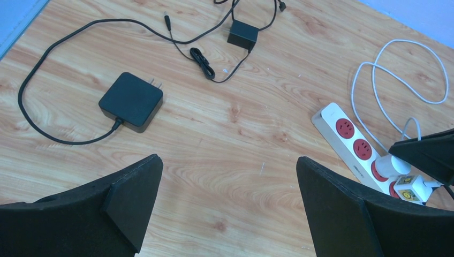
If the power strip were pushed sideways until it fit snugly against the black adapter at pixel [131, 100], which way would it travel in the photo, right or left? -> left
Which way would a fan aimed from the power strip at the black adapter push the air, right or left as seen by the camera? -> left
